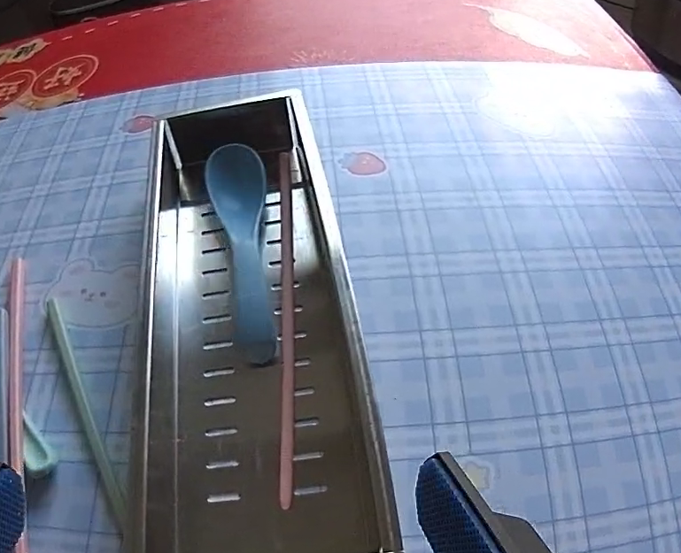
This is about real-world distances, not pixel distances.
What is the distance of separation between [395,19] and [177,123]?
0.28 meters

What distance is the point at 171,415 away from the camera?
236 mm

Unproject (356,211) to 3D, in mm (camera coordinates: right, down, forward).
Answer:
(10, -38, 323)

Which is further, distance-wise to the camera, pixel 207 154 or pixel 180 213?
pixel 207 154

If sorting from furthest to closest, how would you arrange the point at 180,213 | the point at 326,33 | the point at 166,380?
1. the point at 326,33
2. the point at 180,213
3. the point at 166,380

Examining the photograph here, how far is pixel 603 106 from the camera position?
0.40 metres

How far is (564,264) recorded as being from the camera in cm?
29.5

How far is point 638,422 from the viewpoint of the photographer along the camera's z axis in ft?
0.77

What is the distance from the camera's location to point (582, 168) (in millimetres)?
348

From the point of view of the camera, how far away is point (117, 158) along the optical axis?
37.0cm

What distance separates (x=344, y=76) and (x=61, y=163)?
0.765 feet

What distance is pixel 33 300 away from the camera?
11.30 inches

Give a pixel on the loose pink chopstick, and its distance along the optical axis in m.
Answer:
(19,359), 0.248 m

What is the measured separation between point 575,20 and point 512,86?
0.631 feet

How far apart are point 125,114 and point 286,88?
5.20 inches

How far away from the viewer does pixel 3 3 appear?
89.9 cm

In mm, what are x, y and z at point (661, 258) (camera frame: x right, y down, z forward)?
(201, -15, 298)

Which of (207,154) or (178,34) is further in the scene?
(178,34)
